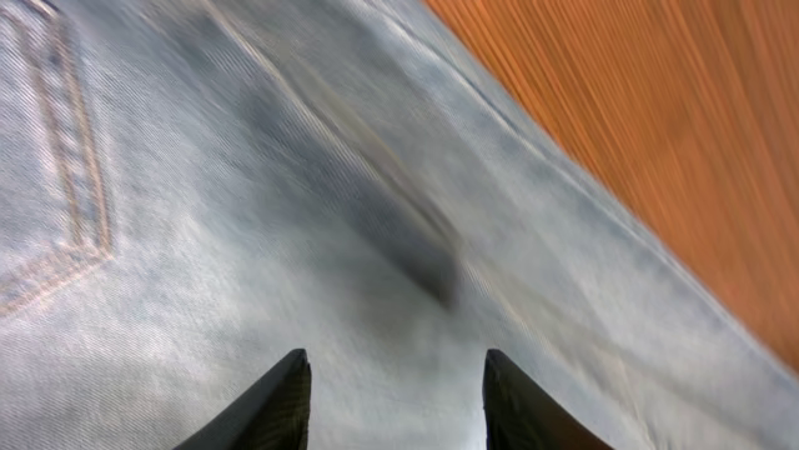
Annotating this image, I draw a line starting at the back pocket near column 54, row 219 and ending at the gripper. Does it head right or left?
right
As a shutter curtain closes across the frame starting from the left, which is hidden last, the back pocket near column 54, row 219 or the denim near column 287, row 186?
the denim
